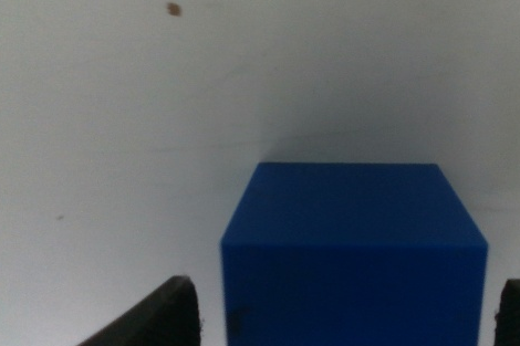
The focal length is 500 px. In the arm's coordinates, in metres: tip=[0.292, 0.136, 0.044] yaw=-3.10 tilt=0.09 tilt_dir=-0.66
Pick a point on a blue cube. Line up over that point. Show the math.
Blue cube: at (354, 272)
Going straight down, the gripper lands at: (348, 313)
Gap right in the picture: about 0.002 m
Gap up in the picture: about 0.015 m
Picture right, in the arm's axes = (cos(yaw), sin(yaw)) = (cos(-3.10), sin(-3.10)) = (-0.999, -0.042)
Picture up, in the arm's axes = (-sin(yaw), cos(yaw)) = (0.042, -0.999)
Move = gap right * picture right + gap up * picture up = 0.002 * (-0.999, -0.042) + 0.015 * (0.042, -0.999) = (-0.001, -0.015) m
New position = tip + move = (0.292, 0.136) + (-0.001, -0.015) = (0.291, 0.121) m
Distance to move = sqrt((-0.001)^2 + (-0.015)^2) = 0.015 m
Lined up before the move (within 0.02 m)? 0.015 < 0.02, so yes
